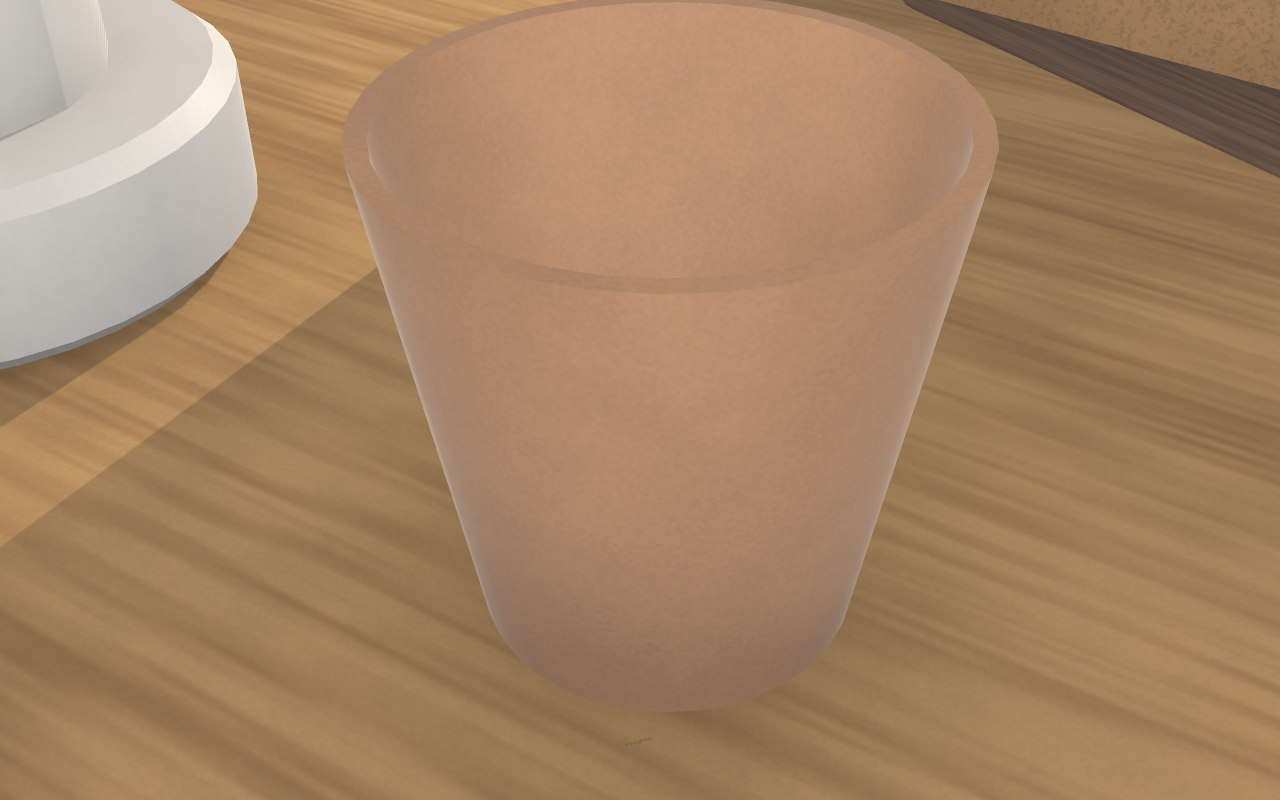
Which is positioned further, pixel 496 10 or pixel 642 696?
pixel 496 10

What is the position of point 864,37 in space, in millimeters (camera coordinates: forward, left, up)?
(206, -31, 50)

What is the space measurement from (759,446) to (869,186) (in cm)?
5.6

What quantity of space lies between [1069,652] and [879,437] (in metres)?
0.056

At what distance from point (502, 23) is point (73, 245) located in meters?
0.103

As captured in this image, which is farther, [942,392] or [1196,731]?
[942,392]

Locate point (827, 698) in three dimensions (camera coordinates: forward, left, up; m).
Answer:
(0.211, -0.026, -0.042)

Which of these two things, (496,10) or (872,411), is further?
(496,10)

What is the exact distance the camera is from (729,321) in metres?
0.157

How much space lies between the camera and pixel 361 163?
0.581 ft

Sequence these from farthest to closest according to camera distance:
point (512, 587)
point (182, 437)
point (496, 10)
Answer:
point (496, 10) → point (182, 437) → point (512, 587)

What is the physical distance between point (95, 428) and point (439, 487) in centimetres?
6.4

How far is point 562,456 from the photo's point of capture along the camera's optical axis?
175mm

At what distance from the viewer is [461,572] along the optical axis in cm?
23.2

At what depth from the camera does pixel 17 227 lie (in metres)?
0.260

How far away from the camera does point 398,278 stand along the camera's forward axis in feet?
0.570

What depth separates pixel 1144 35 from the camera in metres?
0.379

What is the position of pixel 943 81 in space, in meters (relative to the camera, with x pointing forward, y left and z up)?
(0.194, -0.039, 0.041)

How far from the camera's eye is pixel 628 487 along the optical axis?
0.577 ft

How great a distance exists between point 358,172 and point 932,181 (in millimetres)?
74

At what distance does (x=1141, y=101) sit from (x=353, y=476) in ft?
0.713

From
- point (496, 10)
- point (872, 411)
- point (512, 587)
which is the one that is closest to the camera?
point (872, 411)

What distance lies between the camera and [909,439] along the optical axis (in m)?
0.258
